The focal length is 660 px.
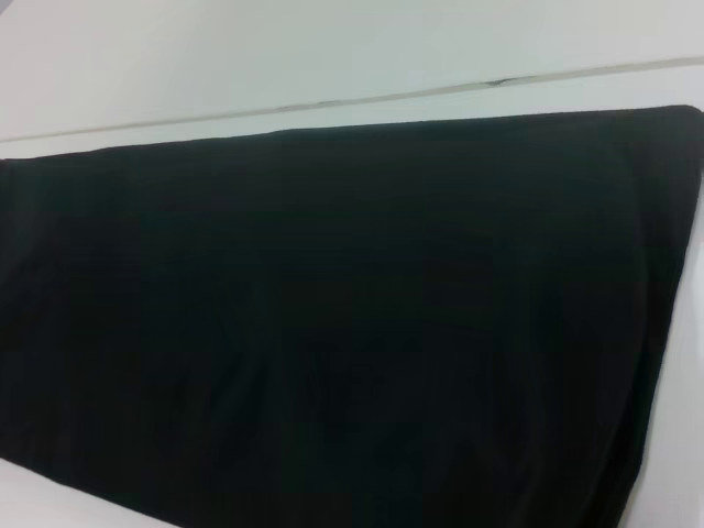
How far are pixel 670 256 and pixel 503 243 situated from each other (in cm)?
6.7

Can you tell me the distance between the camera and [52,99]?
61.2 centimetres

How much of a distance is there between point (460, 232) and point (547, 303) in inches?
2.29

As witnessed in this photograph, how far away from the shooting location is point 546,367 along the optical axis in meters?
0.258

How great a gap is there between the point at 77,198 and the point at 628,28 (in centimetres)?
37.2

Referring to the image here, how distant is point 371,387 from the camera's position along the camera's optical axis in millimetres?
285

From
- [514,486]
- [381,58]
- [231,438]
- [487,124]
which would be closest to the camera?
[514,486]

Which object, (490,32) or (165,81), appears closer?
(490,32)

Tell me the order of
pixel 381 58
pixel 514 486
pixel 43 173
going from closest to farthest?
pixel 514 486 < pixel 381 58 < pixel 43 173

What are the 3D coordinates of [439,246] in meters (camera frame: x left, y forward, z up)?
(-0.038, 0.312, 0.009)

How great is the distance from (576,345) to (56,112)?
0.509 meters

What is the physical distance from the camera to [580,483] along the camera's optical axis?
23.8 centimetres

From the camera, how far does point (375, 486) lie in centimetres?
26.2

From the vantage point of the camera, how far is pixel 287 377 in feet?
0.997

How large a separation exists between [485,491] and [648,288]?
0.100m

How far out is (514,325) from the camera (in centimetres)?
27.2

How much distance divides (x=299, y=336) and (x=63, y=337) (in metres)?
0.162

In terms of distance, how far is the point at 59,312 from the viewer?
40.4 cm

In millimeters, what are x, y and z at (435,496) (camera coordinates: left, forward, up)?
(-29, 251, -86)

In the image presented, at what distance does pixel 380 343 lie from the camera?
0.293 metres

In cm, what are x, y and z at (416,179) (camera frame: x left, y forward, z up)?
(-3.0, 34.7, 4.5)

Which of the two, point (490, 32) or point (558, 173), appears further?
point (490, 32)

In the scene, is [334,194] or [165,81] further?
[165,81]
